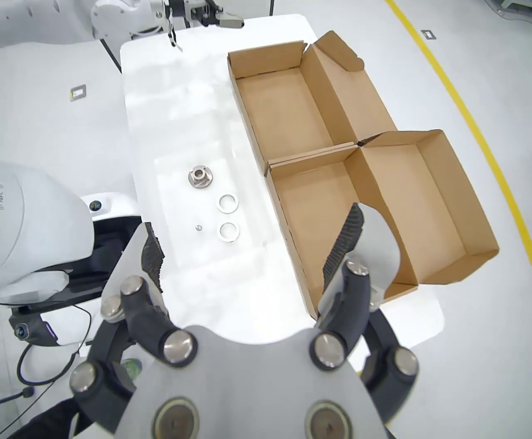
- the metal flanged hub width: 0.06 metres
